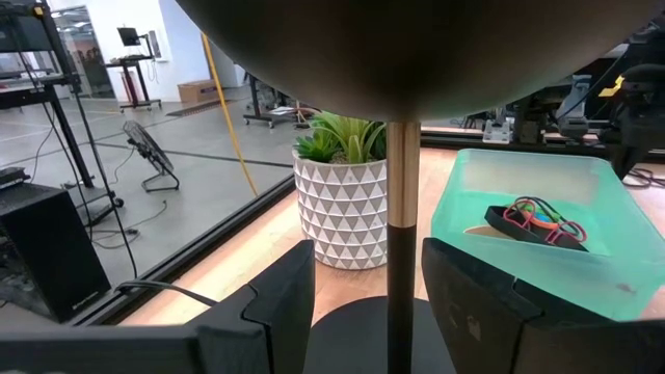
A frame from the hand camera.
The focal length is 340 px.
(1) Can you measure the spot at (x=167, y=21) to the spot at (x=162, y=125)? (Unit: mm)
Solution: 1597
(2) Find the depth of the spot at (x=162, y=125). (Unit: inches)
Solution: 171.6
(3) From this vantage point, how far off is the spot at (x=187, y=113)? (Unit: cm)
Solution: 488.5
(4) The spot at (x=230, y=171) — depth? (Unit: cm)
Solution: 289.6
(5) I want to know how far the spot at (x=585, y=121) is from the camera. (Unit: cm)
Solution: 52.1
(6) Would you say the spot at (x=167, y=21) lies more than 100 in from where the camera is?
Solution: Yes.
